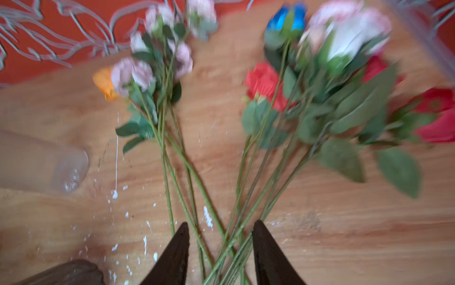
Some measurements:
What lateral correction lines the TCP up with the deep blue bloom at pixel (290,22)?
Right 11.4 cm
From the hand camera, give the deep blue bloom at pixel (290,22)'s vertical offset from the gripper centerline.
Up 12.7 cm
Would you say the pale pink sheaf at pixel (157,81) is left or right of the gripper?
Left
What advance is still needed to bring the fingertips level with the pale pink sheaf at pixel (157,81)?
26.3 cm
How far past the fingertips, in the pointing direction, is the deep blue bloom at pixel (290,22)?
24.3 cm
